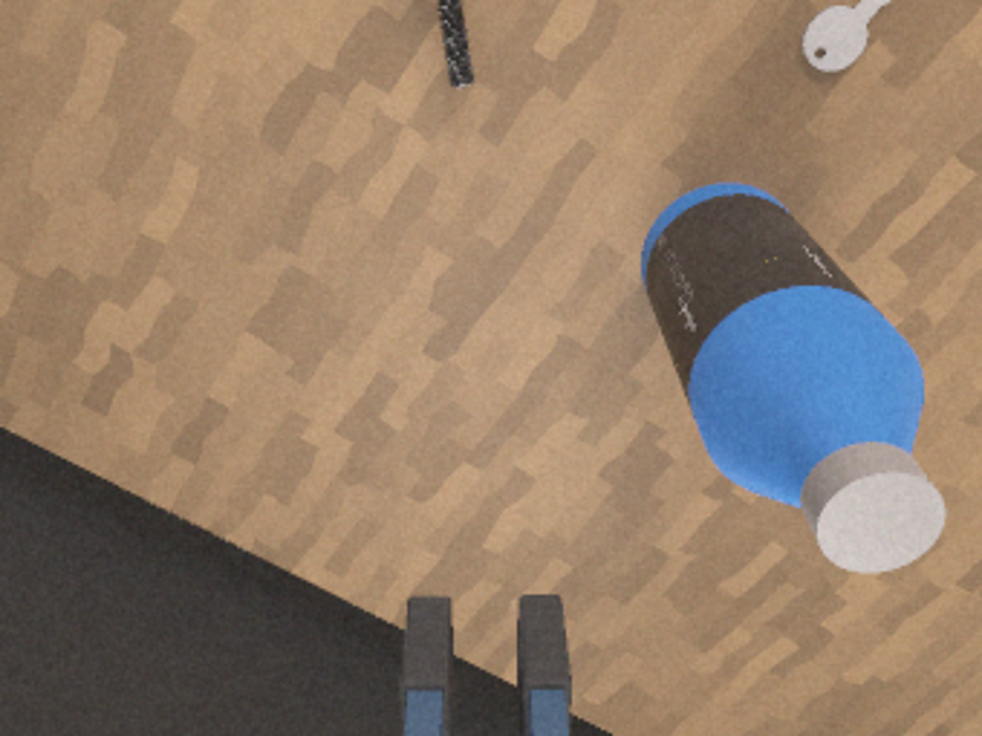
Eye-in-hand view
Query: Check whether the end effector's approach axis comes within 4.6 centimeters of the bottle. Answer yes or no.
Result: no
Query: Which direction and how far sideways to align the fingertips with the key? Roughly is fine.
Result: 13 centimeters right
Query: How far to go forward till I'm level with the bottle? Roughly is fine.
Result: about 11 centimeters
Query: How far should the end effector advance along its axis to be level with the key? Roughly is fine.
Result: about 24 centimeters
Query: In the tool frame, what's the up-or-down component of the offset to the key from the tool axis? Roughly is fine.
Result: 6 centimeters up
